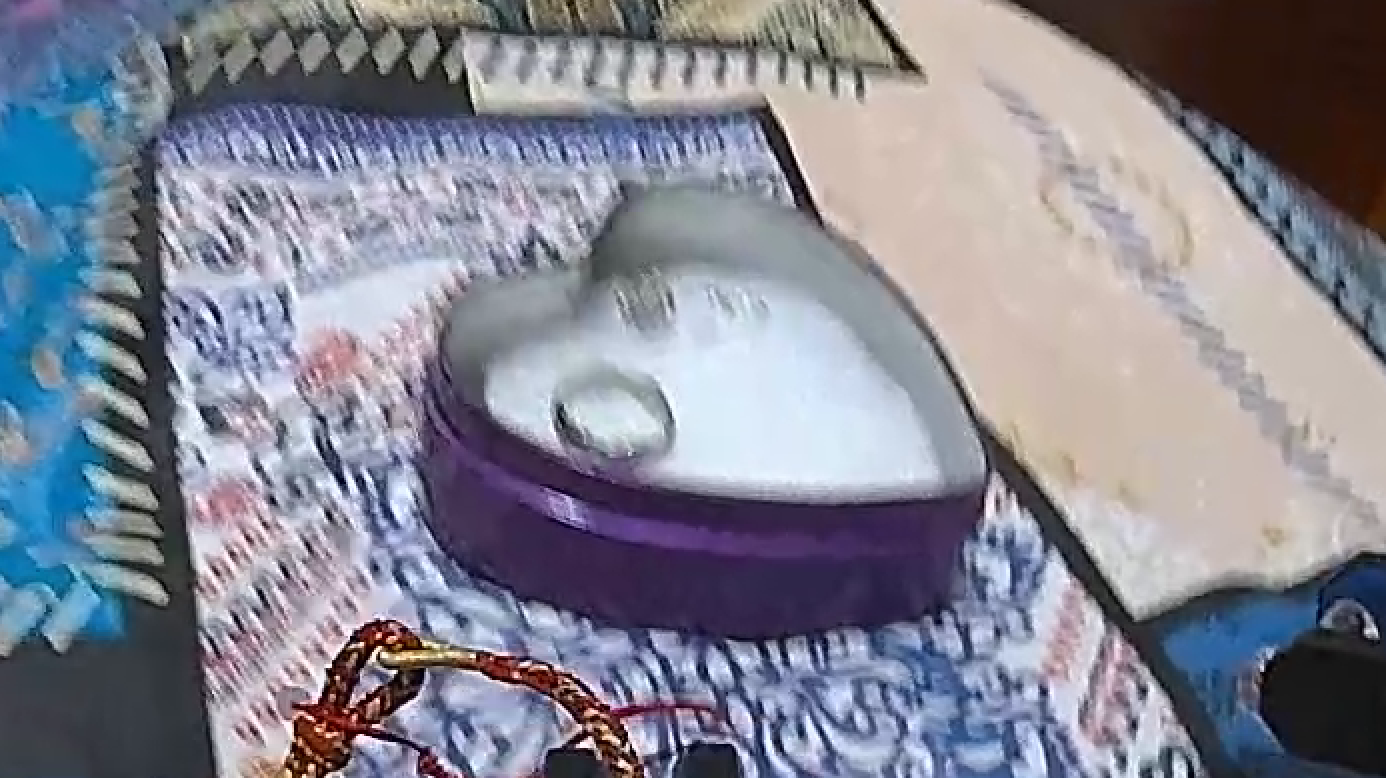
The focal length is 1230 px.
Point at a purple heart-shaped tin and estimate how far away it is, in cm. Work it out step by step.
Location: (707, 569)
Endpoints: (425, 382), (980, 437)
Size in the image = √((980 − 425)² + (437 − 382)²) = 558 px
Real size ≈ 9.9 cm
Depth = focal length × real size ÷ size in the image = 1230 × 9.9 ÷ 558 = 21.8 cm
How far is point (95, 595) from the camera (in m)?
0.21
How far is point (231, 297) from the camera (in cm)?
26.3
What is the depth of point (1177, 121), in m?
0.41
